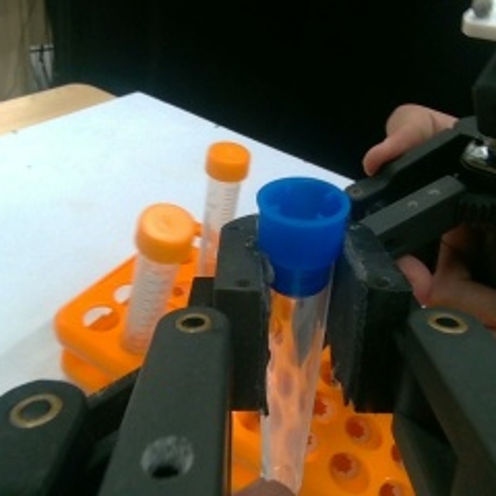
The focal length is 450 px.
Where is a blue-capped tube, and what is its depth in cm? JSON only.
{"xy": [302, 203], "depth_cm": 9.7}
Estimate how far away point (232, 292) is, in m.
0.077
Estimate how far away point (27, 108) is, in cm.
53.5
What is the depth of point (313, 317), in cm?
9.9
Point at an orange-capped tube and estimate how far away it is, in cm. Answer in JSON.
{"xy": [164, 224], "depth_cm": 15.8}
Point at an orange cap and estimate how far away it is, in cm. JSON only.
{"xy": [228, 153], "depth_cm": 21.2}
